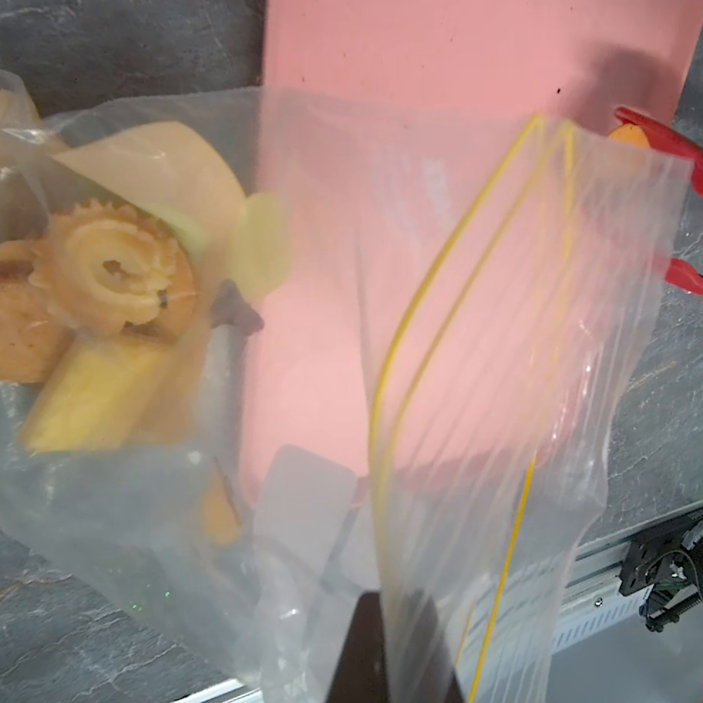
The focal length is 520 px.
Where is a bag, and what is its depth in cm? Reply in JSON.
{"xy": [301, 317], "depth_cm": 22.8}
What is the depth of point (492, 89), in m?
0.231
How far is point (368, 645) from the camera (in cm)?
7.9
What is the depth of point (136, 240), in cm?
17.1
